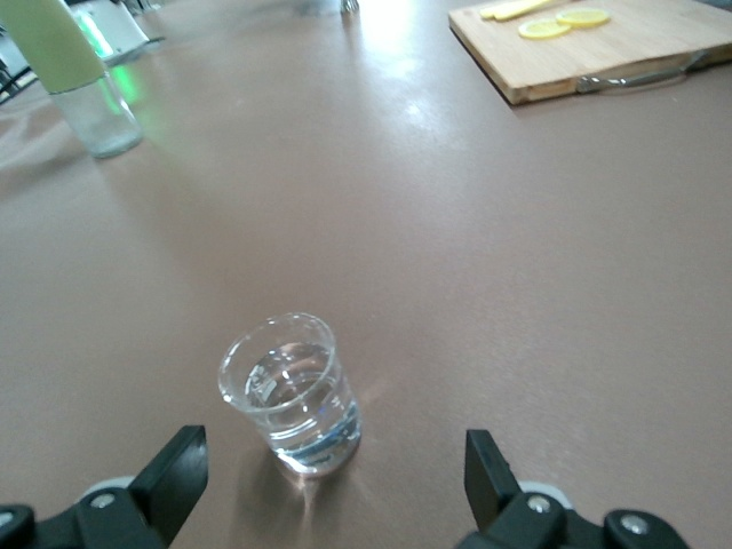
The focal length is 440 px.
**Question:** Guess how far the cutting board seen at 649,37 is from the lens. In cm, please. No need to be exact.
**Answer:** Maybe 44 cm.

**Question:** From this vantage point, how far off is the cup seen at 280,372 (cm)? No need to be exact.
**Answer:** Depth: 21 cm.

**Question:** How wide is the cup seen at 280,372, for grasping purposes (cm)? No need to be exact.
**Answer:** I'd estimate 4 cm.

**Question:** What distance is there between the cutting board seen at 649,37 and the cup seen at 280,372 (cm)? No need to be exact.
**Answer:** roughly 49 cm

